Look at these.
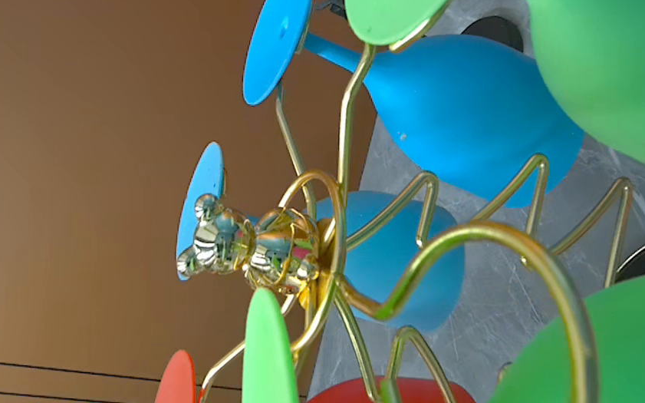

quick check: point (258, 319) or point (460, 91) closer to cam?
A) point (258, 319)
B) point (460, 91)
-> A)
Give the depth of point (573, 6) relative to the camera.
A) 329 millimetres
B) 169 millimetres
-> B)
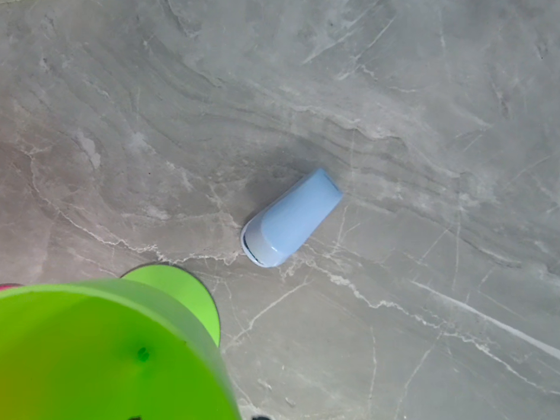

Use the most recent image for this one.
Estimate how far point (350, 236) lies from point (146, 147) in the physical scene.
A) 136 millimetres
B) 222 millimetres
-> A)
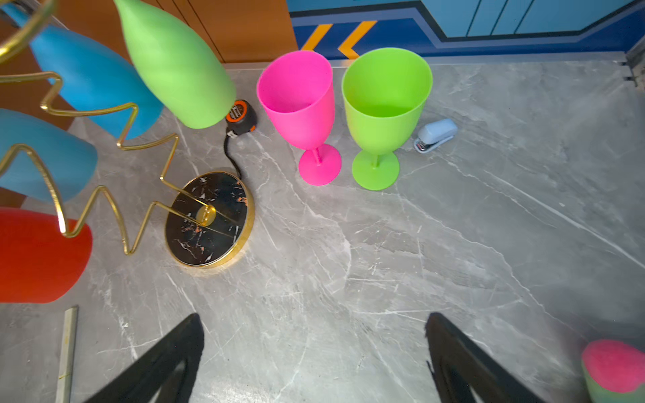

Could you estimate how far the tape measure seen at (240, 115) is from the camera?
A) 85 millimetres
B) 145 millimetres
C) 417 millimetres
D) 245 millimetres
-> C)
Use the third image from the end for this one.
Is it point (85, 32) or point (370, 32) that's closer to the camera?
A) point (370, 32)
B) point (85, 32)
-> A)
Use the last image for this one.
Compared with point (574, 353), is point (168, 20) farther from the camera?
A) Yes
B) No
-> B)
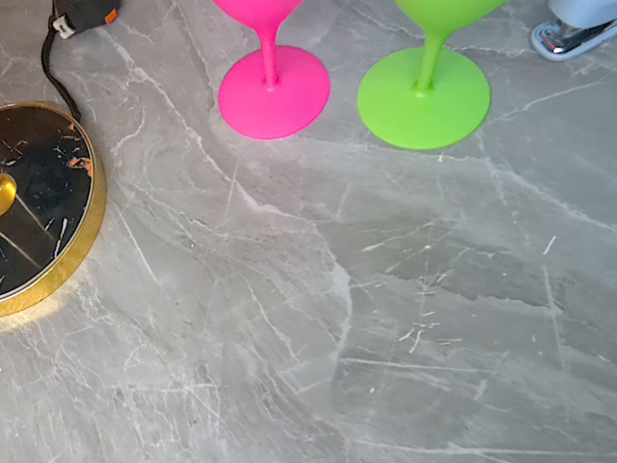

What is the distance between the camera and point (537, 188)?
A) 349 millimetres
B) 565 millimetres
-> A)
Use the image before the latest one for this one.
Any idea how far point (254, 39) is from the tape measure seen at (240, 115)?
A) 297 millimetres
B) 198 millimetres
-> B)
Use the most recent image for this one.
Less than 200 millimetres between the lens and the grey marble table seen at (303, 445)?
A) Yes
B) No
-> B)
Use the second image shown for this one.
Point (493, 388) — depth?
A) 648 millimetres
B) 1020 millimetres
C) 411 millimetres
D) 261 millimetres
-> D)
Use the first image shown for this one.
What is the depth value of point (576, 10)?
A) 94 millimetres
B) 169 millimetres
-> B)
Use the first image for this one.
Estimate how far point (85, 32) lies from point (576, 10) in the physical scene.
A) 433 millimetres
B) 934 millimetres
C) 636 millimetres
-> C)
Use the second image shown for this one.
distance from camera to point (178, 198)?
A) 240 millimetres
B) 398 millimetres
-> A)
